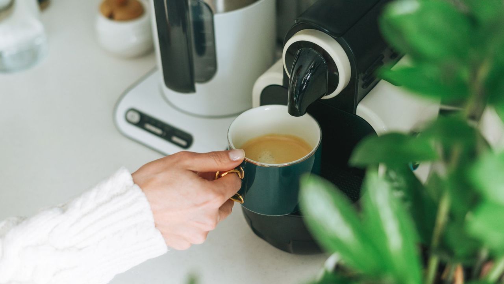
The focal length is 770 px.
the mug at (273, 177) or the green leaf at (337, 224) in front ... the green leaf
width across the mug at (273, 177) ... 3.5 in
d(the green leaf at (337, 224), the mug at (273, 177)) ... 9.9 in
